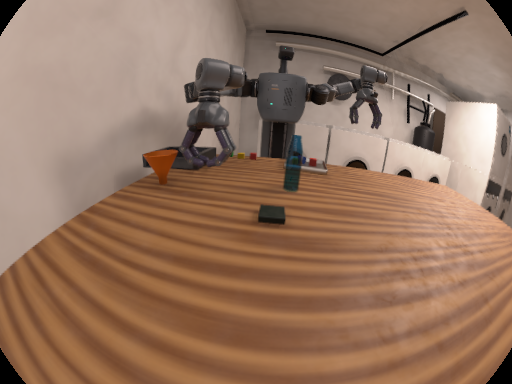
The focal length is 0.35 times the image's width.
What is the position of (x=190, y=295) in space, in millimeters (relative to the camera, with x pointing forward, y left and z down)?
(167, 72, 114)

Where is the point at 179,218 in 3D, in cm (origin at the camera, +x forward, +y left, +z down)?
(31.6, 14.4, 5.0)

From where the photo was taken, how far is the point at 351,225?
32.7 cm

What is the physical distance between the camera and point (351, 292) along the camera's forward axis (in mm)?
176

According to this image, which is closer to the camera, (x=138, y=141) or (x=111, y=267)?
(x=111, y=267)

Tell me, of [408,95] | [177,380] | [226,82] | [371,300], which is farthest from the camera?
[408,95]

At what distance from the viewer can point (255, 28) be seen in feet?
8.169

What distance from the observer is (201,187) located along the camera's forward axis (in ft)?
1.550

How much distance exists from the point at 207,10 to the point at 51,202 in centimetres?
185.2

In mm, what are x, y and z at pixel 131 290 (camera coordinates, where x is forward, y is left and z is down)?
(153, 145, 114)

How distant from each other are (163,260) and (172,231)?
0.072 metres

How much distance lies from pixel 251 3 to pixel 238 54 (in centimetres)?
94.7

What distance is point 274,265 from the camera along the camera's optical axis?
8.85 inches

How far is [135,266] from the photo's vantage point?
18.9cm

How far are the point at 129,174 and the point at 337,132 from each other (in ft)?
6.741

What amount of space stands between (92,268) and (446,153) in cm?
445.9

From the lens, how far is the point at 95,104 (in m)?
0.436

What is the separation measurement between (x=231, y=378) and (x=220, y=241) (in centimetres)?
19.6

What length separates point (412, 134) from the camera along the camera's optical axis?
2.886m

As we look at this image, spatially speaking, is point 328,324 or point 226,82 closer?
point 328,324

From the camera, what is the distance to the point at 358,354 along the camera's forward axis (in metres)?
0.100

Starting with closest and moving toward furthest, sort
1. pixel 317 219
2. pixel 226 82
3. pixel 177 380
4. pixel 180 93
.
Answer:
pixel 177 380 → pixel 317 219 → pixel 226 82 → pixel 180 93
